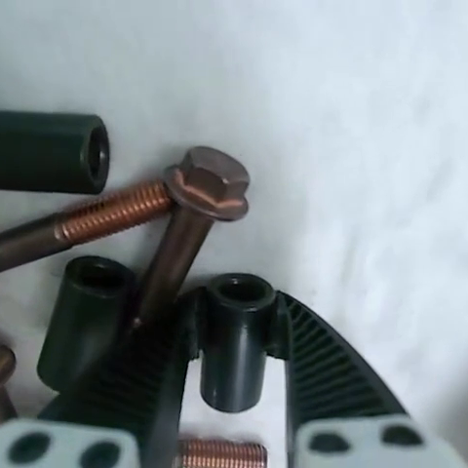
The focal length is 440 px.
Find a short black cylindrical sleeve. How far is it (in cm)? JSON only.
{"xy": [235, 352], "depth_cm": 11.7}
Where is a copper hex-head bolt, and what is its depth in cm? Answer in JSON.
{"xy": [192, 209], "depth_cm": 10.3}
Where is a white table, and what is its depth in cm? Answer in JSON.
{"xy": [396, 146], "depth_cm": 10.4}
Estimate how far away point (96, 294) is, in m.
0.112
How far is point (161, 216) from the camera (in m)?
0.110
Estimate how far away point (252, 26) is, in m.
0.093
